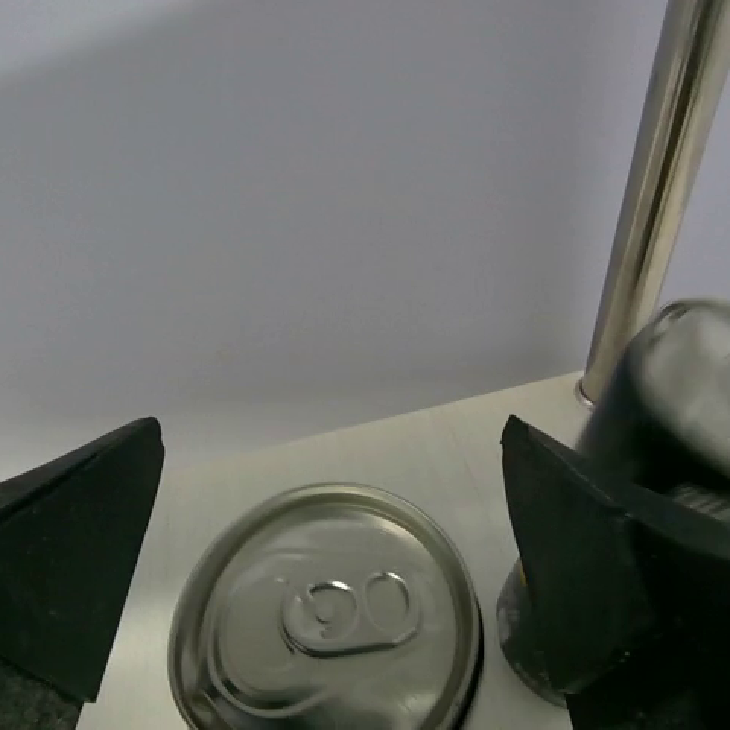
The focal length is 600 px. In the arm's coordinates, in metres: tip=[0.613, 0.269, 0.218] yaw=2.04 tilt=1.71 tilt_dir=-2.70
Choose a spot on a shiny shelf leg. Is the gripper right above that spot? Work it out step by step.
Shiny shelf leg: at (650, 198)
Where the gripper would land: (379, 638)
Error right in the picture ~ 0.120 m
Error up in the picture ~ 0.115 m
Picture right, in the arm's axes = (cos(yaw), sin(yaw)) = (cos(2.04), sin(2.04)) = (-0.452, 0.892)
Picture up, in the arm's axes = (-sin(yaw), cos(yaw)) = (-0.892, -0.452)
Move = error right * picture right + error up * picture up = 0.120 * (-0.452, 0.892) + 0.115 * (-0.892, -0.452) = (-0.157, 0.055) m
Target = tip + move = (0.613, 0.269) + (-0.157, 0.055) = (0.456, 0.324) m
Distance to move = sqrt((-0.157)**2 + 0.055**2) = 0.166 m
Lined up (within 0.02 m)? 0.166 >= 0.02, so no
